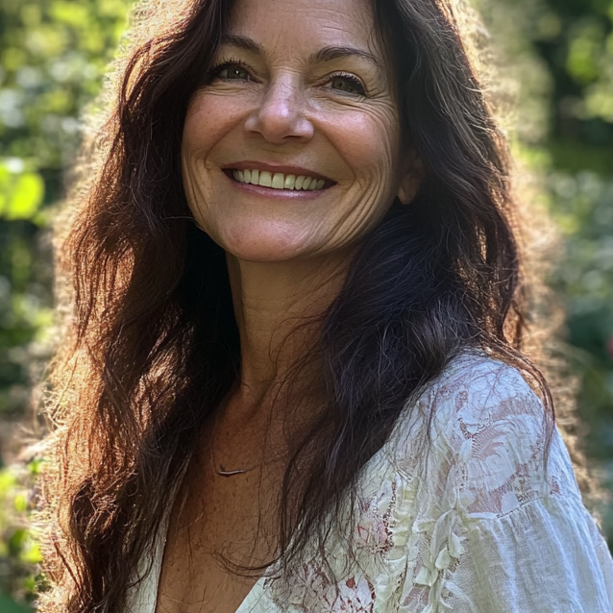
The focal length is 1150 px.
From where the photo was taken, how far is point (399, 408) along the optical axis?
129 cm

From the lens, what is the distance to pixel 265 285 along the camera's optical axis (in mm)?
1520

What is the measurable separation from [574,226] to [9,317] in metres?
2.26

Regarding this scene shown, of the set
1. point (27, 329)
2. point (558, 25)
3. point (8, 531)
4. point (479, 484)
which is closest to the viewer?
point (479, 484)

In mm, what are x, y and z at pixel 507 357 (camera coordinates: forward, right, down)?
(1315, 228, 58)

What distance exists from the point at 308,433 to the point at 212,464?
235 mm

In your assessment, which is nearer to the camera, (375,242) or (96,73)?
(375,242)

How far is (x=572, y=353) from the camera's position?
3023mm

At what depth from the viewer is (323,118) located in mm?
1388

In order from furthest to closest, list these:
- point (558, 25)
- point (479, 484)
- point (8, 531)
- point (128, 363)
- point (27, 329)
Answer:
point (558, 25), point (27, 329), point (8, 531), point (128, 363), point (479, 484)

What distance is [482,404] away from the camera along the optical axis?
1.22m

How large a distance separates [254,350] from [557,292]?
2593 mm

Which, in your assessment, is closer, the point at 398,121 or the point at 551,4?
the point at 398,121

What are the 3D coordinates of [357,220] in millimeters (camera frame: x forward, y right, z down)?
(1450, 65, -108)

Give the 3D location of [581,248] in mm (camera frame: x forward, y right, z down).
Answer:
(4411, 1051, -223)

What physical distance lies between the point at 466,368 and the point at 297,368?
10.9 inches

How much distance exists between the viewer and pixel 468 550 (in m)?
1.17

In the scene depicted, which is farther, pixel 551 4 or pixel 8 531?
pixel 551 4

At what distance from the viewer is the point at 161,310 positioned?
169cm

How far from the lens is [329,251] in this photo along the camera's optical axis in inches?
58.2

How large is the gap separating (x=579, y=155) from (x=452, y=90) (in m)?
7.16

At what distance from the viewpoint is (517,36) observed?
24.2ft

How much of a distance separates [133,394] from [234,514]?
0.89ft
